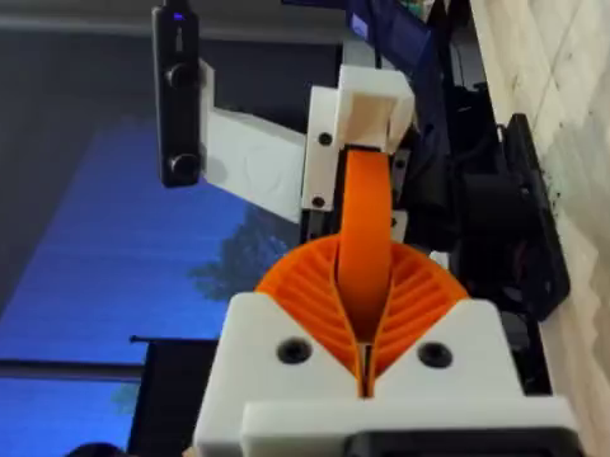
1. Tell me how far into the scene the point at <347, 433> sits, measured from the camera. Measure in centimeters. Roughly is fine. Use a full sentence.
The point at <347, 433> is at a depth of 9 cm.
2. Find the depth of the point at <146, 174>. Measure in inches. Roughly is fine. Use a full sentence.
The point at <146, 174> has a depth from the camera of 87 in.
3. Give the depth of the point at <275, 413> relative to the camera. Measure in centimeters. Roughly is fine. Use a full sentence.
The distance between the lens and the point at <275, 413> is 9 cm.
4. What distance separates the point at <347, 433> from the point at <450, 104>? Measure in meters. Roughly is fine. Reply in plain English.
Straight-line distance, the point at <347, 433> to the point at <450, 104>: 0.79 m.
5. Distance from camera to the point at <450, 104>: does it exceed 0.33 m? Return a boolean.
true
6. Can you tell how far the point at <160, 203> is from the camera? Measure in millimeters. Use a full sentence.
The point at <160, 203> appears at a camera distance of 2154 mm.
